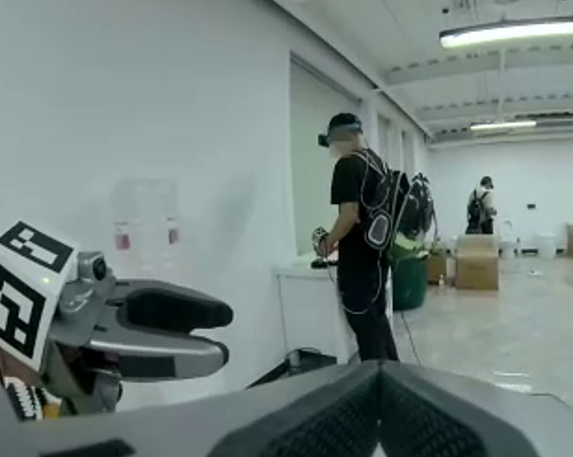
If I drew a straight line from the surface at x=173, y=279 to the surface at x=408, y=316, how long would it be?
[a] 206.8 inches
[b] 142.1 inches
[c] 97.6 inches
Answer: c
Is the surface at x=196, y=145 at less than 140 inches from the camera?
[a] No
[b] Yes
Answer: b
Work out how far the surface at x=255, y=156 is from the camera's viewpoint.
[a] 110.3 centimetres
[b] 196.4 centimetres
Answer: b
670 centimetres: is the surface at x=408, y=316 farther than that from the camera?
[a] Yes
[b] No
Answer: b
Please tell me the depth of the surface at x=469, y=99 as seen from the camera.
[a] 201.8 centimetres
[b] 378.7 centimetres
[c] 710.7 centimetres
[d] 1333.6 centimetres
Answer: b
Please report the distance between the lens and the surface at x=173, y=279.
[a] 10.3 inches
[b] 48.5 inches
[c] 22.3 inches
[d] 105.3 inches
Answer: b
